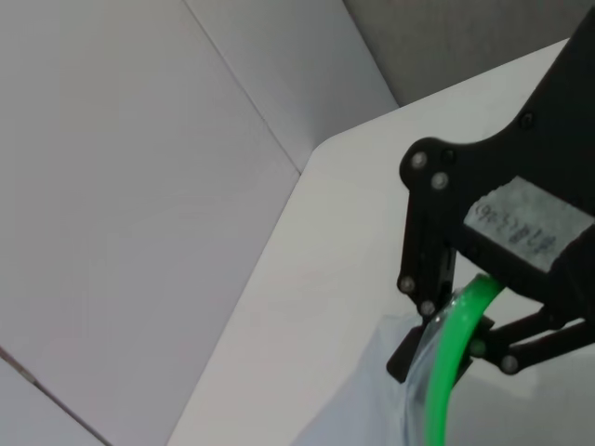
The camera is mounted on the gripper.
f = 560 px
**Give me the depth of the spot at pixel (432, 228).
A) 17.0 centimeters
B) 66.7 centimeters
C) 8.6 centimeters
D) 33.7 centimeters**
A

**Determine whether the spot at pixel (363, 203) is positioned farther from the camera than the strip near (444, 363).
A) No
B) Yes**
B

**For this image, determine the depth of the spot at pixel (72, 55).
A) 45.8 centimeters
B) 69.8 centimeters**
A

